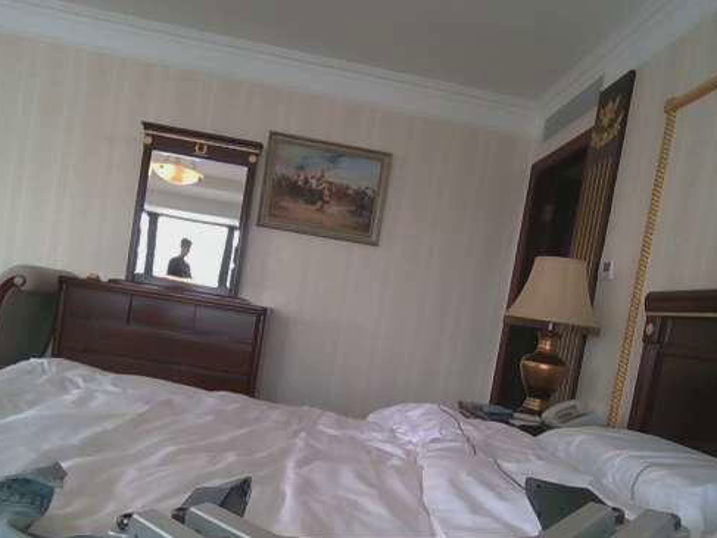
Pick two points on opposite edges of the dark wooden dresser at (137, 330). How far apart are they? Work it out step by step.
Physical size ≈ 112.8 cm
Endpoints: (58, 317), (260, 350)
Size in pixels = sqrt((260 - 58)^2 + (350 - 317)^2) = 205 px
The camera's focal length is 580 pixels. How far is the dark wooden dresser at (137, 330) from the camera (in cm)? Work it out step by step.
Distance from the camera = focal length * physical size / size in pixels = 580 * 112.8 / 205 = 319.1 cm
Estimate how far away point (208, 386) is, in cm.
328.7
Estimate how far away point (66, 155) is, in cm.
354.5
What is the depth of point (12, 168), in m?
3.517
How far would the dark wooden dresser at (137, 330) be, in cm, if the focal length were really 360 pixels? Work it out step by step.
Distance from the camera = focal length * physical size / size in pixels = 360 * 112.8 / 205 = 198.1 cm
